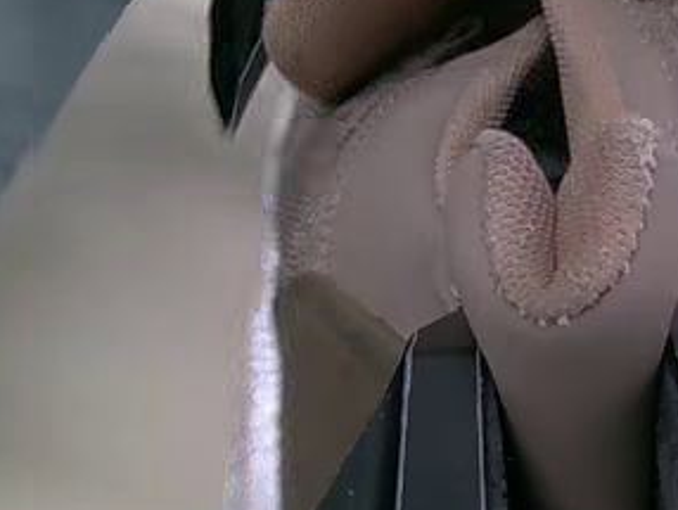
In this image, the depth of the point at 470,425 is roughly 70 mm.
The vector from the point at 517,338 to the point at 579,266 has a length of 7 mm.
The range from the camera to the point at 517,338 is 72 mm.
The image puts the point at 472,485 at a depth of 65 mm.
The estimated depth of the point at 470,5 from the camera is 132 mm.
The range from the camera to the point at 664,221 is 73 mm.
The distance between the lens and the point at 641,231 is 72 mm.
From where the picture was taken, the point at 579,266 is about 72 mm away.
